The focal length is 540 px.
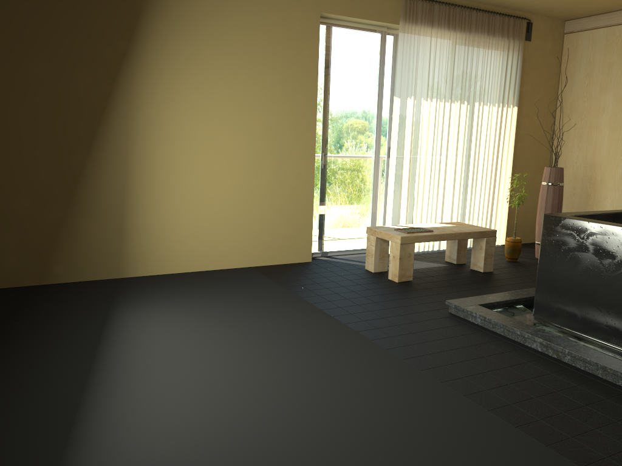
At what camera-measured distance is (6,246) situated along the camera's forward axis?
3.99 meters

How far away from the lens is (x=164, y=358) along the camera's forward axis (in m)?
2.87

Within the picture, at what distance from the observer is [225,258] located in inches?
190

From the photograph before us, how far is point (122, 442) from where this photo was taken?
82.1 inches

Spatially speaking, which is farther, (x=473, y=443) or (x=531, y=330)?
(x=531, y=330)

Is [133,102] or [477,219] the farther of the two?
[477,219]

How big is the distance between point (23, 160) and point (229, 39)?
6.18 feet

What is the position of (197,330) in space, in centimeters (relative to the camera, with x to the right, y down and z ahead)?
(-70, 65, 330)

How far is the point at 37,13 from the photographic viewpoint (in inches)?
152

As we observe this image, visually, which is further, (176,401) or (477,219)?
(477,219)

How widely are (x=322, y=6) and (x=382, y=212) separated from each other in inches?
85.0

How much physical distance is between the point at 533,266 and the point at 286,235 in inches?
97.8

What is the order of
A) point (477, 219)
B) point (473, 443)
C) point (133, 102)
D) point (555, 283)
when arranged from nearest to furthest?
point (473, 443)
point (555, 283)
point (133, 102)
point (477, 219)

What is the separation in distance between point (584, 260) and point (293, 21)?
309cm

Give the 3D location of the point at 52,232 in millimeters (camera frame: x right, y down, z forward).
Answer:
(-1979, 60, 4123)

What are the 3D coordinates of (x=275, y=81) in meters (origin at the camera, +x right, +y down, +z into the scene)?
(-0.32, -1.27, 4.78)

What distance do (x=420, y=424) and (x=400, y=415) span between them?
98 millimetres

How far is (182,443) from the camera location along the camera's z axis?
2092mm

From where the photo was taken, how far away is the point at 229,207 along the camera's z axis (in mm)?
4759

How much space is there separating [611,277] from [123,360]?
2791 millimetres

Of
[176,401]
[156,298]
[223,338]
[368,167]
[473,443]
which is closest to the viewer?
[473,443]

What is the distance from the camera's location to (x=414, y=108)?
5.47 meters

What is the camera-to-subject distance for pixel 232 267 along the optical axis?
191 inches
